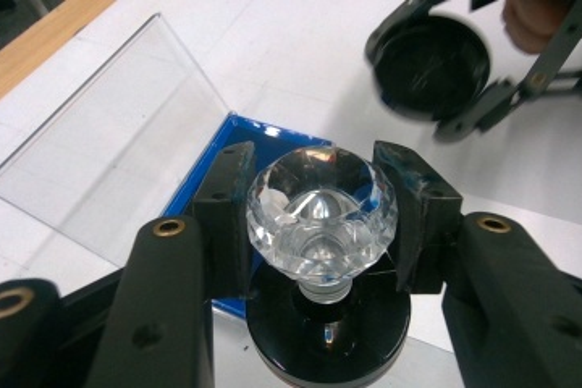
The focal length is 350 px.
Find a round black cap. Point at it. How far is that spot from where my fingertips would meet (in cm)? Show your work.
Where the fingertips would meet: pixel (311, 179), depth ≈ 10.8 cm
Round black cap: pixel (434, 67), depth ≈ 16.6 cm
Ahead = object depth − fingertip depth = 16.6 − 10.8 = 5.8 cm
Right of the fingertips ≈ 6.1 cm
Down from the fingertips ≈ -5.6 cm
Straight-line distance = √(ahead² + right² + down²) = √(5.8² + 6.1² + (-5.6)²) = 10.1 cm
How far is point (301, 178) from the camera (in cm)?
9.5
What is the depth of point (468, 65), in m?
0.163
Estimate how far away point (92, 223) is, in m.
0.245
